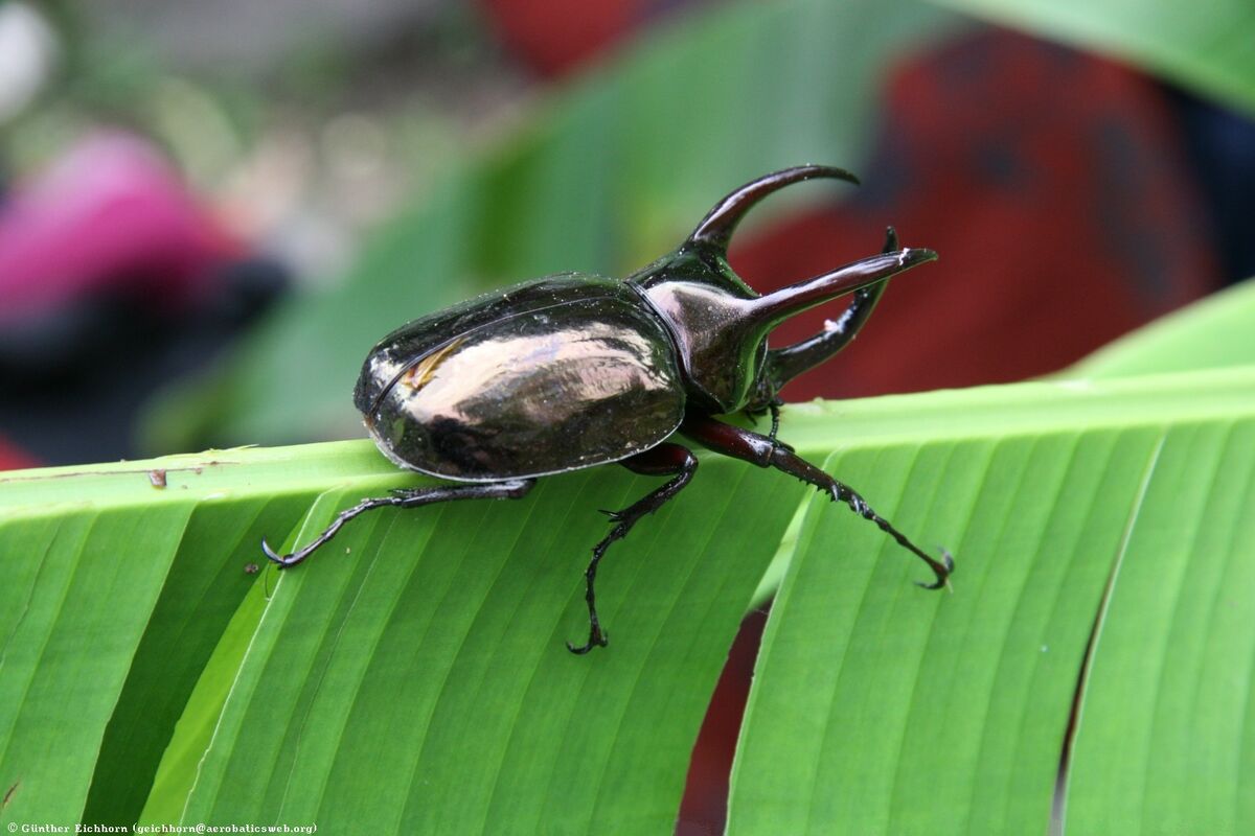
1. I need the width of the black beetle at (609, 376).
Approx. 1.6 inches
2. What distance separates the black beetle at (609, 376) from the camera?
Approx. 6.9 inches
